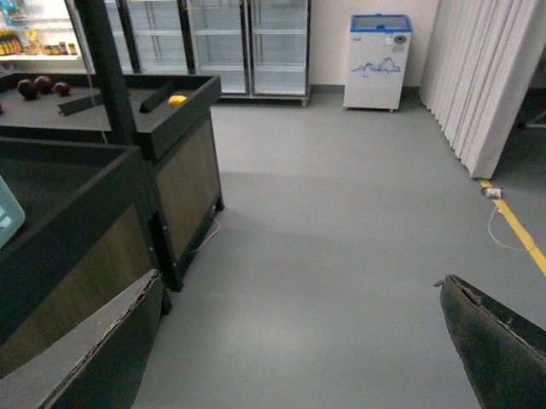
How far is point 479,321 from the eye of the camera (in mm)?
82

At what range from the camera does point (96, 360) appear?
6.9 cm

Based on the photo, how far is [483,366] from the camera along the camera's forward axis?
82 mm

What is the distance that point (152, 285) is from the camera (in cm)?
9.1

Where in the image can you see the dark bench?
[183,182]

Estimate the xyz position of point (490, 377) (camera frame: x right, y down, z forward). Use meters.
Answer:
(0.051, 0.040, 0.080)

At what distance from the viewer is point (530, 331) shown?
0.242 feet

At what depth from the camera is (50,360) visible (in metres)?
0.065

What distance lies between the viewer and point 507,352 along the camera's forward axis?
2.94 inches

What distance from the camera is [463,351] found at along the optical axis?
8.9 cm

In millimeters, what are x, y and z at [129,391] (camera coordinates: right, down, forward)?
(-35, 45, 82)
